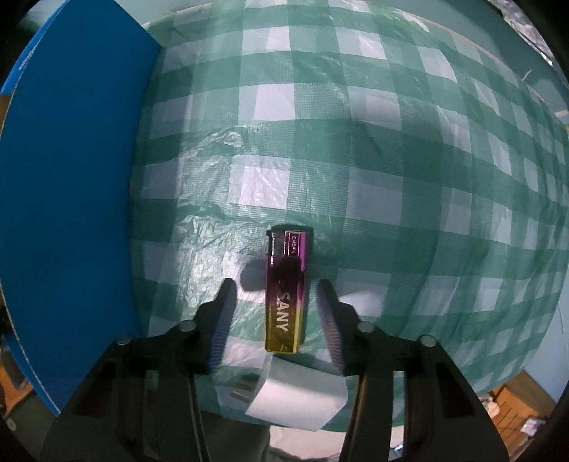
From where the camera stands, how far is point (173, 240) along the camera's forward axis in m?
0.137

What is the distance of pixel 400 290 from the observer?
12.3 cm

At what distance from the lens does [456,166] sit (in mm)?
110

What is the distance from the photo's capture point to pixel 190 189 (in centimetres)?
13.2

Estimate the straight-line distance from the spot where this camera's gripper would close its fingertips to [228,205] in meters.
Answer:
0.060

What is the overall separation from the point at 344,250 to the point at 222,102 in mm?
122

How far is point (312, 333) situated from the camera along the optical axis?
13.2cm

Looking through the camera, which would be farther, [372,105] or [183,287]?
[183,287]

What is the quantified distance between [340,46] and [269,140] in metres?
0.093

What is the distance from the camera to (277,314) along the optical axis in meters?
0.125

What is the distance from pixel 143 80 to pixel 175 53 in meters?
0.036

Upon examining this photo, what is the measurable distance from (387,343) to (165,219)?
0.144m

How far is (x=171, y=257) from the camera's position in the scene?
0.139m

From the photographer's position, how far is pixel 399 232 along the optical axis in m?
0.120

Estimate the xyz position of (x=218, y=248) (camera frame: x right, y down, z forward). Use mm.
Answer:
(-36, 12, 134)

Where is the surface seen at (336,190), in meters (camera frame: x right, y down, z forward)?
(0.036, -0.023, 0.123)

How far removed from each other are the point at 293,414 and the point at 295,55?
0.245m

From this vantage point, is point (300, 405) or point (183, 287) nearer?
point (300, 405)

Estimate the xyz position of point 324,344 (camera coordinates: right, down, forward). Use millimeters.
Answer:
(34, 78, 132)

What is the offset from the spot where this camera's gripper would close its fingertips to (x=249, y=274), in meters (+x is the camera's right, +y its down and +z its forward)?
(-0.017, -0.009, 0.004)

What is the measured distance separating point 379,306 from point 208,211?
4.97 inches

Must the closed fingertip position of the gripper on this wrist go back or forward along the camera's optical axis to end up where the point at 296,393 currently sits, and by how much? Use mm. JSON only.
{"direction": "back", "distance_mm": 21}

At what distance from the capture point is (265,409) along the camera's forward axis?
0.368ft

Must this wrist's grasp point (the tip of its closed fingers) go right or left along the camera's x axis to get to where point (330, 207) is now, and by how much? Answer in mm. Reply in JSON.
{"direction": "right", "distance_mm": 30}
